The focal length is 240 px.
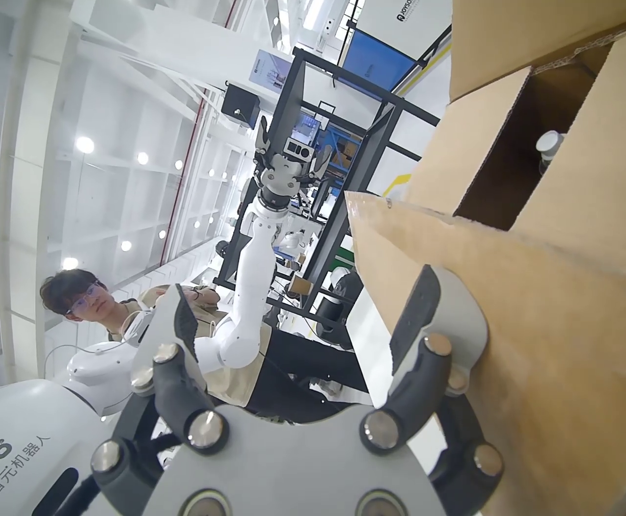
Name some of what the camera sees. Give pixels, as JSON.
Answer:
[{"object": "bottle cap", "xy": [549, 143]}]

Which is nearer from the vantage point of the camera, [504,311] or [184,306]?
[504,311]

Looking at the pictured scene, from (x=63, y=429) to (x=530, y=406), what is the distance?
48.8 centimetres

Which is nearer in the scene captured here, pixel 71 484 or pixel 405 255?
pixel 405 255

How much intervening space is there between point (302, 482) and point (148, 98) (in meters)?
4.834

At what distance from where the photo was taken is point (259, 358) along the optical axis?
948 mm

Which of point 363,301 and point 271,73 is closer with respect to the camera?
point 363,301

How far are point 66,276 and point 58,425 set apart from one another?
31.34 inches

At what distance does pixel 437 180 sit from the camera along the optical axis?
0.783 ft

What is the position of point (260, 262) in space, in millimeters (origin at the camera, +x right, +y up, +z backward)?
(-119, -15, -524)

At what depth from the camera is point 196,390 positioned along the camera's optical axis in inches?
2.68

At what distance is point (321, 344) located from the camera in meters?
1.111

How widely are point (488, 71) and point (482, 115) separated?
4.3cm

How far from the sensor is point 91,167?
9.677 ft

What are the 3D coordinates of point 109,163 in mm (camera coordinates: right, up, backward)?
(-2905, 1339, -3148)

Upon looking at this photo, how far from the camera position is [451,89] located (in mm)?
252

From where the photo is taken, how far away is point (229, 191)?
219.66 inches

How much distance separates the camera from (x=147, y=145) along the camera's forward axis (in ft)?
12.154
